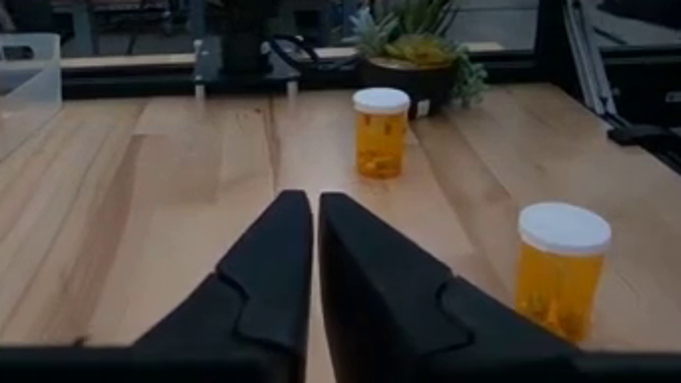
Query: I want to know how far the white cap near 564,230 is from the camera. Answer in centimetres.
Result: 33.7
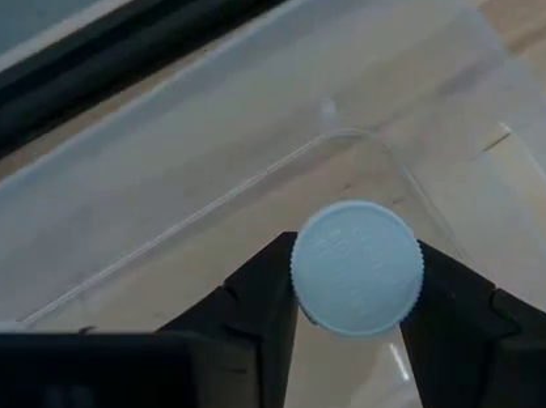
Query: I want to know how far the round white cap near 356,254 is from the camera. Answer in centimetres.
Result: 8.6
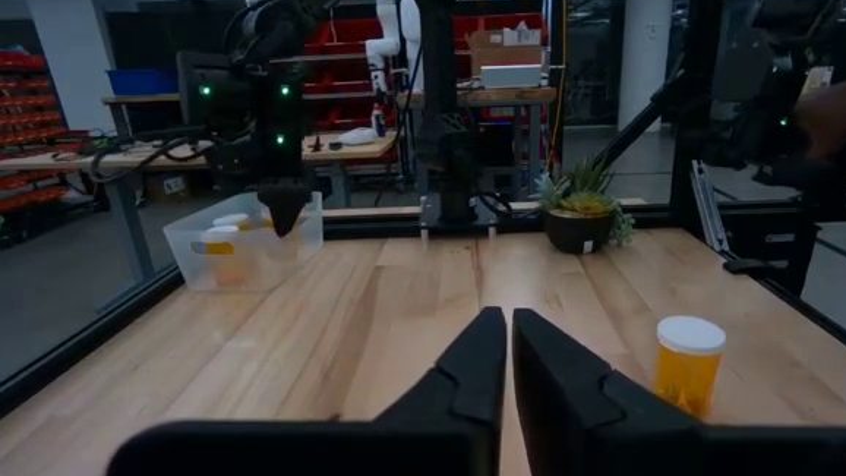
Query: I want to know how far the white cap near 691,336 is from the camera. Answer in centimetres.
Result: 33.7
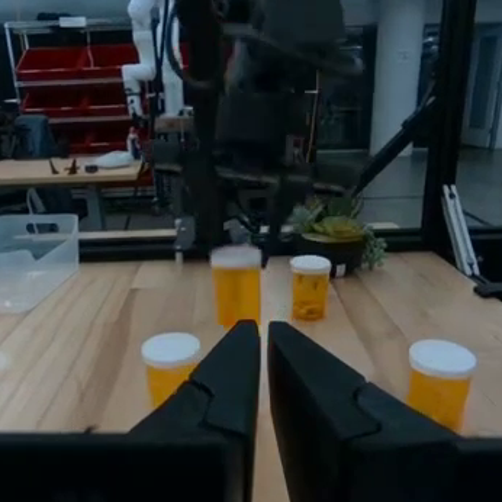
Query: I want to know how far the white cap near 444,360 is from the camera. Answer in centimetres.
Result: 33.8
